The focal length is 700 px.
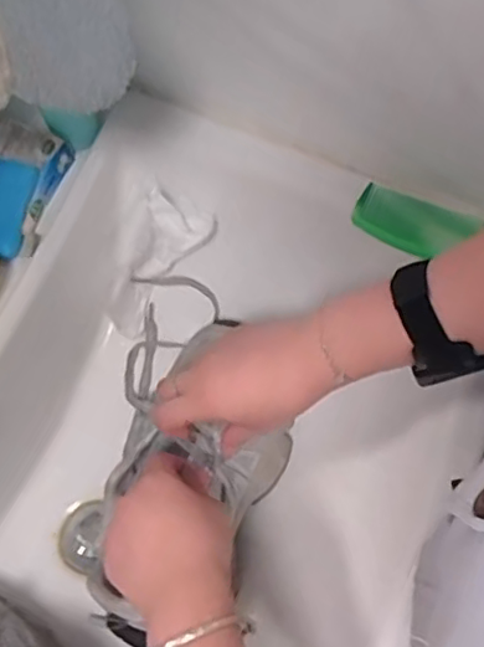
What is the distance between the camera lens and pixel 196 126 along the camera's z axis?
2.013ft

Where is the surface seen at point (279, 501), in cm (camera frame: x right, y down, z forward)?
(3.3, 15.0, 59.7)

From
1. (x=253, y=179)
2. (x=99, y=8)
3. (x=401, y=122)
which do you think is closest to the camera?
(x=99, y=8)

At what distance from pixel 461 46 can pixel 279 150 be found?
0.690ft

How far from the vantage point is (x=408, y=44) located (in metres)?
0.436

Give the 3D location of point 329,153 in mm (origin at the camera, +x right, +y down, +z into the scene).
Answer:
(74, -144, 578)

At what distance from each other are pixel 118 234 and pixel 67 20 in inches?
10.52

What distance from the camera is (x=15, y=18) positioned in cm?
37.4

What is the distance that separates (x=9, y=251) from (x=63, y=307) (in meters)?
0.065

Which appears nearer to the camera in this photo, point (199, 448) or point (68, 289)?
point (199, 448)

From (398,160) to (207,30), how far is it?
0.577ft

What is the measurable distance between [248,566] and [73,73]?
40.3 centimetres

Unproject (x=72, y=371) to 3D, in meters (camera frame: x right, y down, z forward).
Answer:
(-0.150, 0.042, 0.638)

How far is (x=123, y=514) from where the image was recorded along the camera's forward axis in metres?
0.462

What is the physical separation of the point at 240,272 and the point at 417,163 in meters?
0.195

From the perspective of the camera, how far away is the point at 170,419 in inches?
19.36

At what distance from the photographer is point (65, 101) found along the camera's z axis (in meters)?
0.420

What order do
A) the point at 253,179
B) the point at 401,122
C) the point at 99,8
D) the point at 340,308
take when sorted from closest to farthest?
the point at 99,8 < the point at 340,308 < the point at 401,122 < the point at 253,179

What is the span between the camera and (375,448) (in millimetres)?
539

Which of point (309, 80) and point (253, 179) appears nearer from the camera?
point (309, 80)

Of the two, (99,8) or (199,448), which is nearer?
(99,8)

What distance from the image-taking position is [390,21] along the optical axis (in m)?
0.428

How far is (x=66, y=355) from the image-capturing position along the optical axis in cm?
63.3
